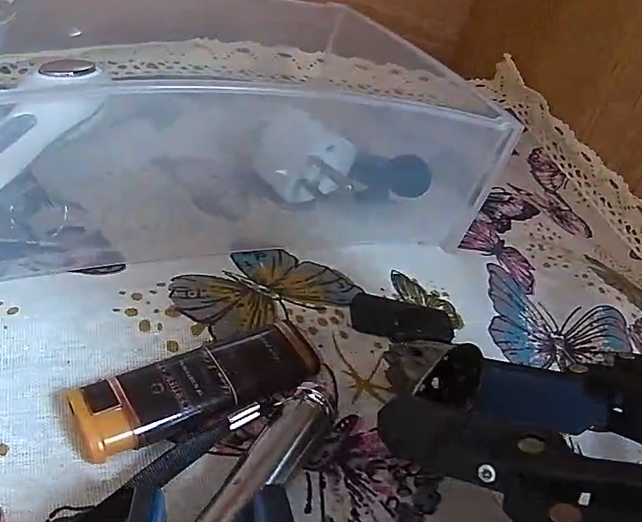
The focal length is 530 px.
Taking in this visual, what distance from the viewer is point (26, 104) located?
125 millimetres

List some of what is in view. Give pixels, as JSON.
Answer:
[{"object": "shiny silver metal tube", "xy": [245, 493]}]

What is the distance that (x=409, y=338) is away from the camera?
0.20 meters

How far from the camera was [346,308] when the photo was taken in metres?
0.20

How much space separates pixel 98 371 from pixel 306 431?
65 millimetres

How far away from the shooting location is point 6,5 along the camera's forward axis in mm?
223

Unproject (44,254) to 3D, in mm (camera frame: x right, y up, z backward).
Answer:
(-94, 5, -164)

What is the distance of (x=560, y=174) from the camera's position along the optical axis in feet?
1.34

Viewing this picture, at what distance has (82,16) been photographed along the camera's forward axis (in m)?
0.26

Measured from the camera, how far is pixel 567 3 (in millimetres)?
385

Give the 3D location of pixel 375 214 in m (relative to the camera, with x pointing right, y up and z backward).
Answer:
(0.024, 0.021, -0.229)

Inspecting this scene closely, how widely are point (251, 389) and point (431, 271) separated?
12.3 centimetres

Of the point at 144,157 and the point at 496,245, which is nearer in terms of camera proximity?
the point at 144,157

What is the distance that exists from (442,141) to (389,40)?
0.10 meters

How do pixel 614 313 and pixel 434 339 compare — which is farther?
pixel 614 313

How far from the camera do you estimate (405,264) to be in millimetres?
241

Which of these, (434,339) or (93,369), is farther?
(434,339)

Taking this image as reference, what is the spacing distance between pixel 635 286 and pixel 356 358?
9.82 inches
